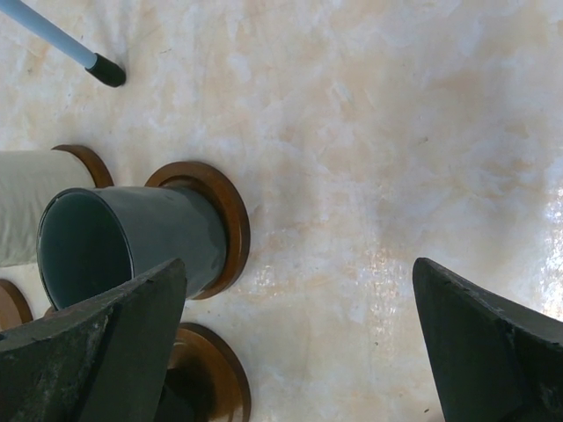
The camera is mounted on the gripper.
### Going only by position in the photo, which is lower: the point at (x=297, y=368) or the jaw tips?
The point at (x=297, y=368).

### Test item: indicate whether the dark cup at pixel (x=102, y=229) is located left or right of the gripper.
Left.

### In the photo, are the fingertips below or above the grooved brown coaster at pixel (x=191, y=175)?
Below.

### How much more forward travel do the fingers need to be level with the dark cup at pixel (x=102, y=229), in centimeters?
8.2 cm.

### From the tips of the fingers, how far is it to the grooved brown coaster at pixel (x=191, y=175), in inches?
6.7 in.

